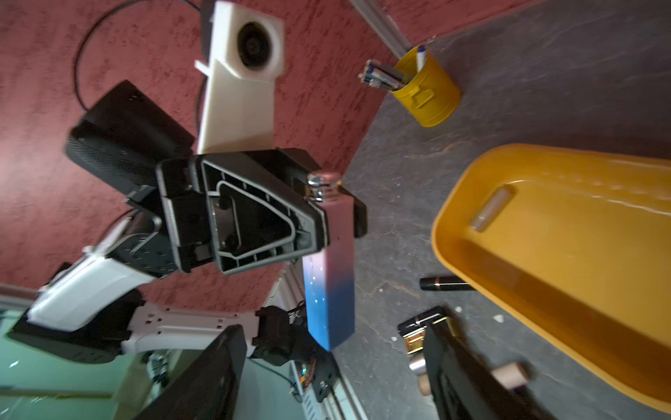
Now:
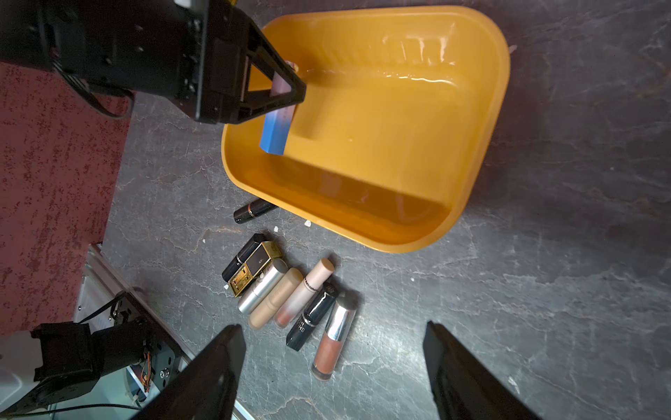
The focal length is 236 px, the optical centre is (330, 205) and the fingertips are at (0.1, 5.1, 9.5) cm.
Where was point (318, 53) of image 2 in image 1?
[534, 170]
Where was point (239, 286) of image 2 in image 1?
[412, 345]
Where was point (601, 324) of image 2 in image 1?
out of view
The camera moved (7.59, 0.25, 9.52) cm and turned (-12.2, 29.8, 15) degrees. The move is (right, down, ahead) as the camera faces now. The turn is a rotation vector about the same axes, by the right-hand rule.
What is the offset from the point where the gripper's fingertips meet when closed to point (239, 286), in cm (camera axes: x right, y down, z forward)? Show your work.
Same point in image 1: (412, 345)
Lens distortion: small
With the camera's turn undone = (412, 345) rotated by (12.2, -29.8, -15) degrees = (308, 270)
Shift in x = 308 - 239 = 69 px
Pixels from centre = 308 - 330 = -22 px
Depth = (focal length * move right - pixels from centre * move ahead) / shift = (236 * 7.59 - (-22) * 9.52) / 69 = (1791.24 - (-209.44)) / 69 = 2000.68 / 69 = 29.0 cm
Right of the camera: about -11.3 cm
Down from the camera: about 9.4 cm
Offset = (right, down, depth) - fingertips = (-11.3, 9.4, 29.0) - (0.1, 5.1, 9.5) = (-11.4, 4.3, 19.5) cm
Would the fingertips close on that exact spot? no
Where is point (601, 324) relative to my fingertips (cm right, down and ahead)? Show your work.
Same point in image 1: out of view, so can't triangulate
Estimated depth: about 16.1 cm
Right of the camera: about 18.6 cm
Down from the camera: about 7.7 cm
Offset = (right, down, depth) - fingertips = (18.6, 7.7, 16.1) - (0.1, 5.1, 9.5) = (18.5, 2.6, 6.6) cm
Would the fingertips close on that exact spot? no
